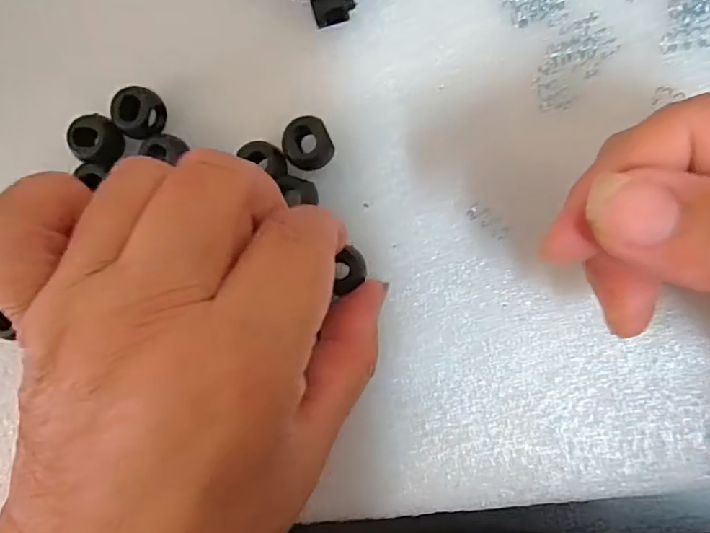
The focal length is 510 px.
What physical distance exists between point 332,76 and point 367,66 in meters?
0.01

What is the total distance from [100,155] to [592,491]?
0.21m

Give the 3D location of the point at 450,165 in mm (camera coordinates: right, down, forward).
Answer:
(34, -35, 180)

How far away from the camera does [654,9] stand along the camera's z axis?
0.546 feet

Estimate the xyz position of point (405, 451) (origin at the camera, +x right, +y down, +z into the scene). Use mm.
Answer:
(19, 68, 185)

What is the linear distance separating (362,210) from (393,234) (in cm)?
1.4

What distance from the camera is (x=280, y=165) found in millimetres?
181

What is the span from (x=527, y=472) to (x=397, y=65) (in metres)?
0.15

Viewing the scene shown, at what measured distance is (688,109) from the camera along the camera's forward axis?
11.0 cm

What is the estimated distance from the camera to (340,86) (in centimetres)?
18.5

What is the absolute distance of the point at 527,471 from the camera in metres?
0.18

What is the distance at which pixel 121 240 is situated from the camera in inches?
4.70

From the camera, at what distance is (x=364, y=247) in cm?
18.5

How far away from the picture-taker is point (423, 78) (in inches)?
7.14

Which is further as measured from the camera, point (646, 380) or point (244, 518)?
point (646, 380)

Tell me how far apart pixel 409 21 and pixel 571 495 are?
0.18 metres

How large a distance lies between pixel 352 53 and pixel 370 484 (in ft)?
0.51

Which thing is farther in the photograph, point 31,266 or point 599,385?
point 599,385

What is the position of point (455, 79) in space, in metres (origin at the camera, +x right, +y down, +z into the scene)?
(0.035, -0.065, 0.179)

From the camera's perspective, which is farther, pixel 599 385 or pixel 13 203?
pixel 599 385

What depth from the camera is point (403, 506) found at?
0.18 m
